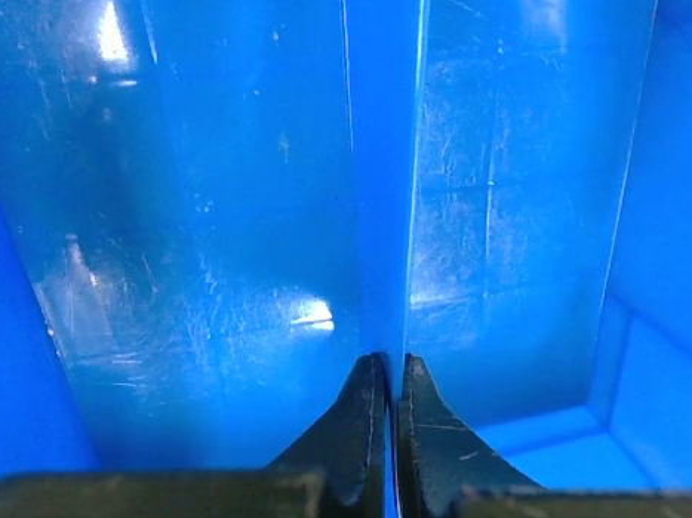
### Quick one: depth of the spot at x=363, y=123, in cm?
13.9 centimetres.

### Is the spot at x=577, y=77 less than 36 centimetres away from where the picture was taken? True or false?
True.

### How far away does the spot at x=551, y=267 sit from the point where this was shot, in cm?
18.4 centimetres.

